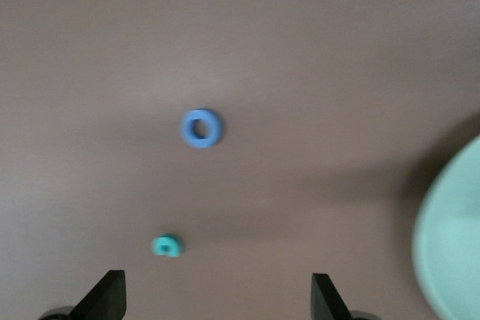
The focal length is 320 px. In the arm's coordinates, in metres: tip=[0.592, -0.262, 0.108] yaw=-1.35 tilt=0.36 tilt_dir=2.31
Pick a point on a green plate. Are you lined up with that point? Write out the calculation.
Green plate: at (454, 247)
Spot straight below the gripper: (268, 208)
Gap right in the image ≈ 0.138 m
Gap up in the image ≈ -0.012 m
Image right, in the arm's axes = (cos(yaw), sin(yaw)) = (cos(-1.35), sin(-1.35)) = (0.219, -0.976)
Image up, in the arm's axes = (-sin(yaw), cos(yaw)) = (0.976, 0.219)
Move = gap right × image right + gap up × image up = 0.138 × (0.219, -0.976) + (-0.012) × (0.976, 0.219) = (0.019, -0.137) m
New position = tip + move = (0.592, -0.262) + (0.019, -0.137) = (0.611, -0.399) m
Length of the move = √(0.019² + (-0.137)²) = 0.138 m
Lined up (within 0.02 m)? 0.138 ≥ 0.02, so no
